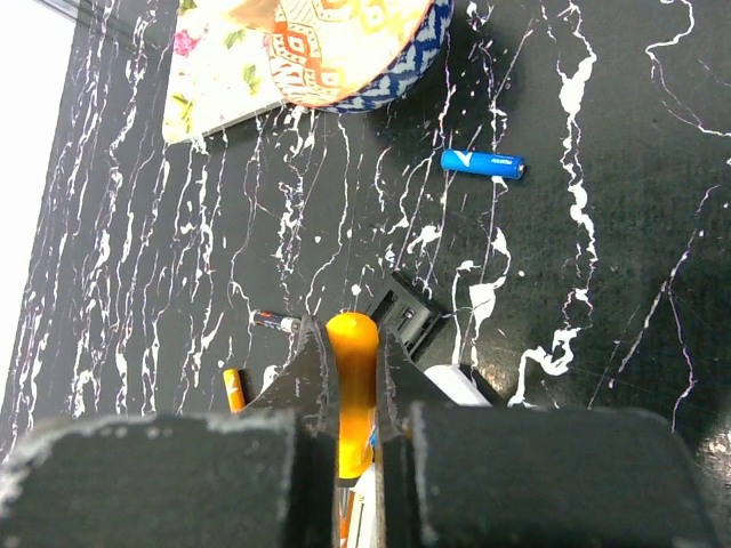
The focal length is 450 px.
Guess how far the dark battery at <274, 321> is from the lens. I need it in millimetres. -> I'd estimate 295 millimetres.
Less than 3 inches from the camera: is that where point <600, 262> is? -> Nope.
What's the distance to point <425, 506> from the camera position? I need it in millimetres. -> Approximately 34 millimetres.
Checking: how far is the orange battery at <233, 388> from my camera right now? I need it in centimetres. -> It's 31.0 centimetres away.
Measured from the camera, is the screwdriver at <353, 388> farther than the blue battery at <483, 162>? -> Nope.
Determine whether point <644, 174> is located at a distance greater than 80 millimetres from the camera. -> Yep.
